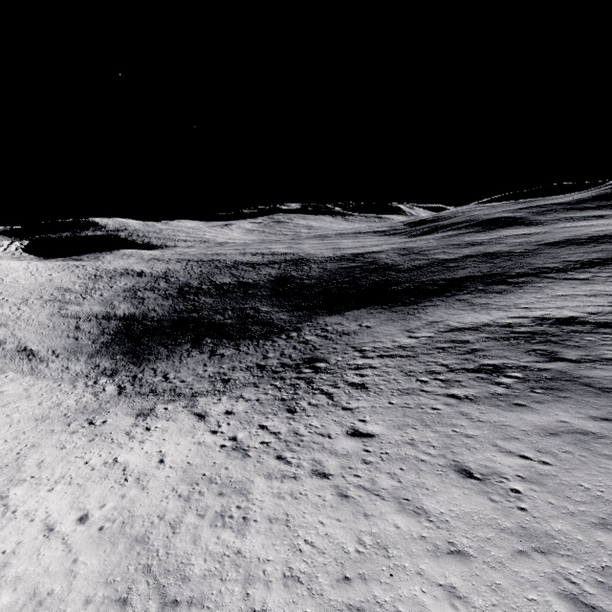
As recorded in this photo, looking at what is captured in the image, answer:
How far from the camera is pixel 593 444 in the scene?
10.3 meters

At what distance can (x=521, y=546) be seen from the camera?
7.31 meters

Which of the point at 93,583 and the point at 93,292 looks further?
the point at 93,292

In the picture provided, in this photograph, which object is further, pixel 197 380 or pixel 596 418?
pixel 197 380

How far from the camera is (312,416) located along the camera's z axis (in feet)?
56.2

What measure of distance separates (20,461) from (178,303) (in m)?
44.6

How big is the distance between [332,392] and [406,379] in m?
4.80

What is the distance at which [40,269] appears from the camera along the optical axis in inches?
2970

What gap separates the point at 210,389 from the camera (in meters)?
26.7

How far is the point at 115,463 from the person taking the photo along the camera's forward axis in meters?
15.7

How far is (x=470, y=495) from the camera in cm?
914

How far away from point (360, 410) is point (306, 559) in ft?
29.7

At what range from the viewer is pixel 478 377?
1723 centimetres

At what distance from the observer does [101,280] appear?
7369cm

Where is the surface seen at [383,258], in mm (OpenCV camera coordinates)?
(17367, -10548, 68188)

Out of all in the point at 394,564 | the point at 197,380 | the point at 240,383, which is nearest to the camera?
the point at 394,564

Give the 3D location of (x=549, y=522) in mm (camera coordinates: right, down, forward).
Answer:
(6204, 5521, 7801)

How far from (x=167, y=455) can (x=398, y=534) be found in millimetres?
12285

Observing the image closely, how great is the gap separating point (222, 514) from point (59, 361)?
44.3 meters

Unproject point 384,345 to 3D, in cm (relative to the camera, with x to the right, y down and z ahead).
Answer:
(700, 352, 2714)

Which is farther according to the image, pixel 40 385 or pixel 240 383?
pixel 40 385

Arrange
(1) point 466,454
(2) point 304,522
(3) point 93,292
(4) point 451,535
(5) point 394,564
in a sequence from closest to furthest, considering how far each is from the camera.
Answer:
1. (5) point 394,564
2. (4) point 451,535
3. (2) point 304,522
4. (1) point 466,454
5. (3) point 93,292

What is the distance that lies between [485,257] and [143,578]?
2221 inches
